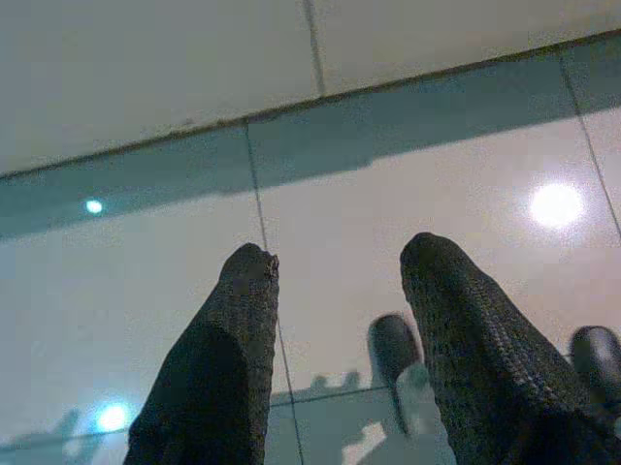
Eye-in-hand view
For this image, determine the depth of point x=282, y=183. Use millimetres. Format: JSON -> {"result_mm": 714}
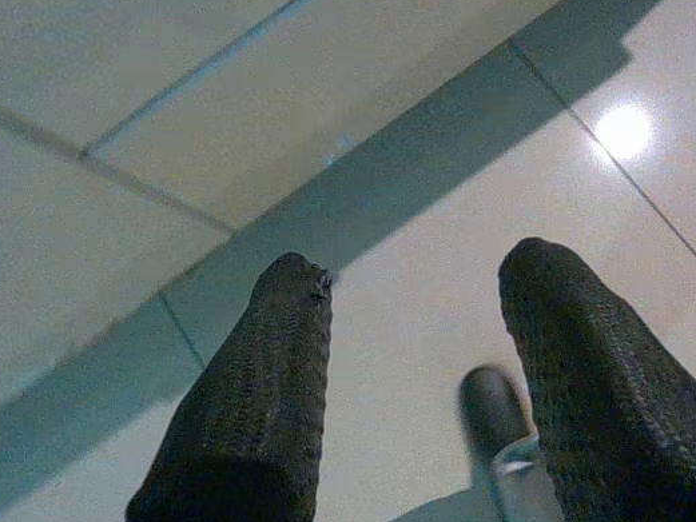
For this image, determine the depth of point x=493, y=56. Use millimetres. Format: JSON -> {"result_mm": 692}
